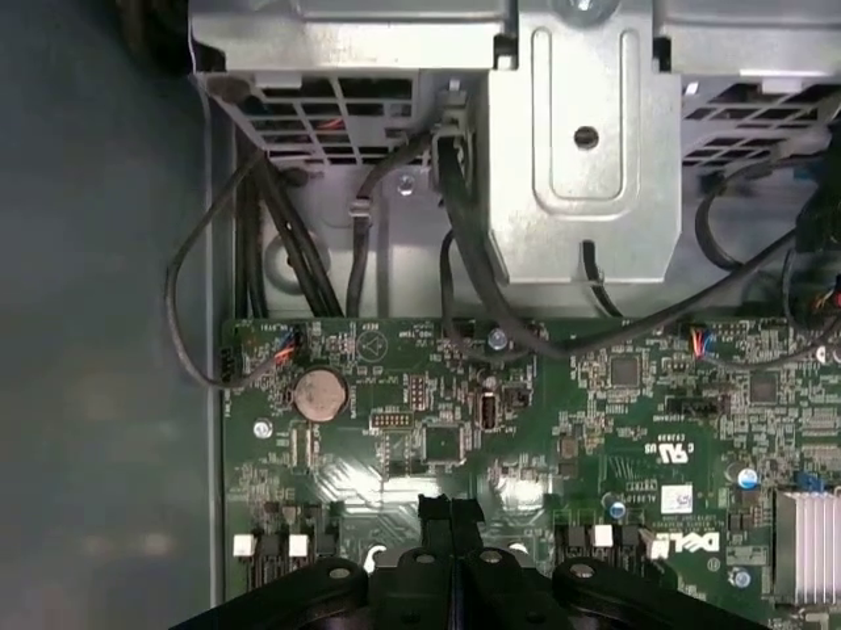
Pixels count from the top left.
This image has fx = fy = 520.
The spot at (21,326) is 2 centimeters above the table.
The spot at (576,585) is 2 centimeters above the table.
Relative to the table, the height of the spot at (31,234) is 2 centimeters.
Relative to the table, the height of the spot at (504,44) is 0 centimeters.
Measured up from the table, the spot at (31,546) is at 2 centimeters.
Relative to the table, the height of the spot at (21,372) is 2 centimeters.
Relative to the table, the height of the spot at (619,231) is 0 centimeters.
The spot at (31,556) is 2 centimeters above the table.
